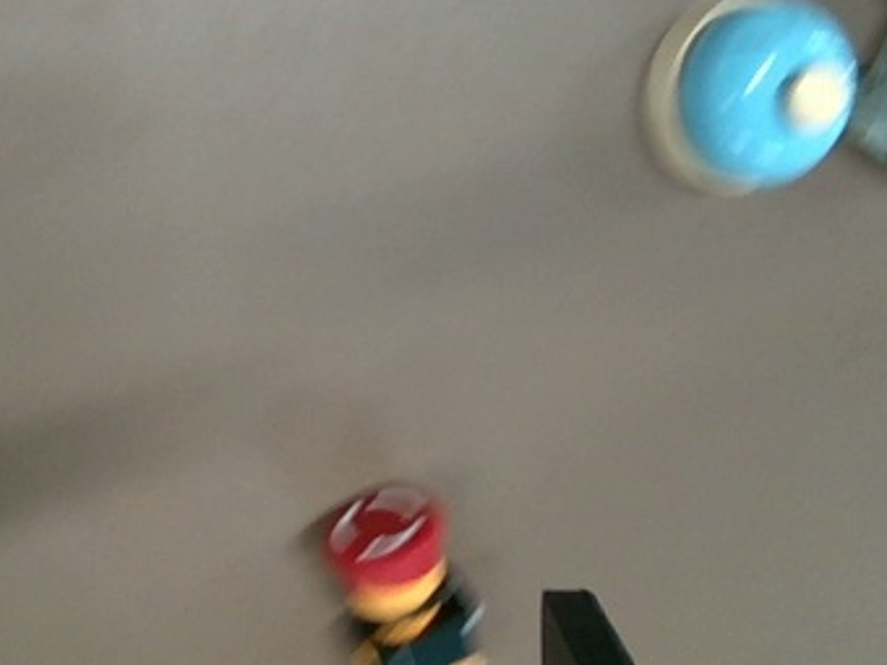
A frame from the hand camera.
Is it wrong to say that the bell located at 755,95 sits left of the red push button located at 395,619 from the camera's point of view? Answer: Yes
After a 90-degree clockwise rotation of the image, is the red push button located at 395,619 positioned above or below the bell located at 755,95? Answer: Above
